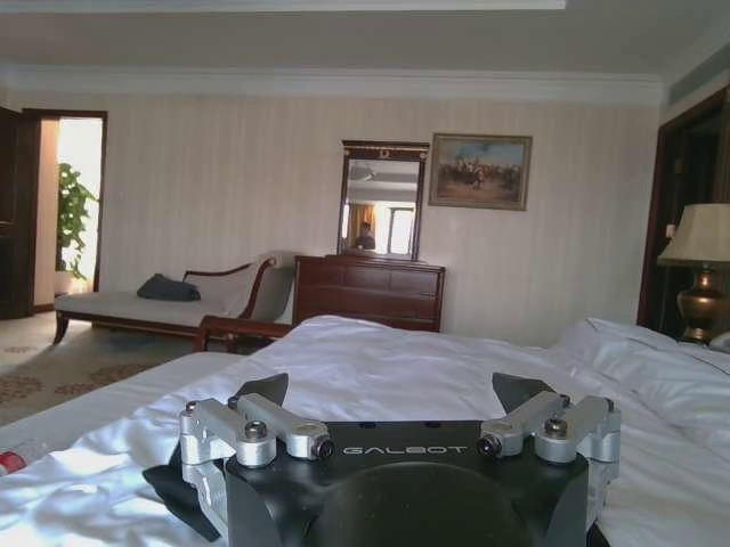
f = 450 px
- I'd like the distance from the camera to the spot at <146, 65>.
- About 4.00 m
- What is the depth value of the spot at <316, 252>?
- About 3.94 m
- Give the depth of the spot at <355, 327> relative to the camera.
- About 1.76 m
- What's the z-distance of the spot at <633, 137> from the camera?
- About 3.50 m
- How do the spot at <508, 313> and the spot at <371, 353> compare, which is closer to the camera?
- The spot at <371, 353>
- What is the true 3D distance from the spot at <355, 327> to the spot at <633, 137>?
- About 3.05 m
